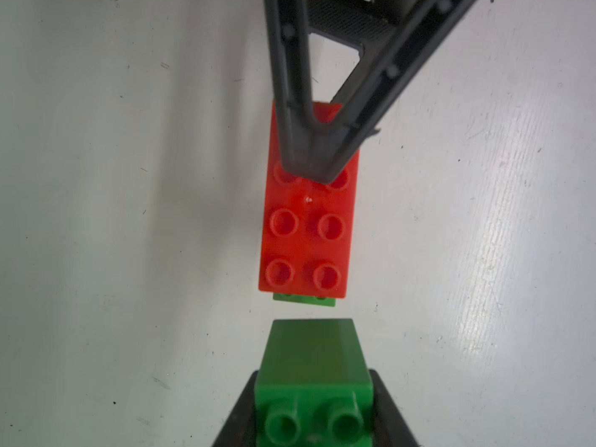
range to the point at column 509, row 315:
0.220 meters
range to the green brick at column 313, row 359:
0.086 meters
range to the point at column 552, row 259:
0.214 meters
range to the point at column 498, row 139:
0.214 meters
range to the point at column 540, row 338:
0.219 meters
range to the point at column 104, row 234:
0.256 meters
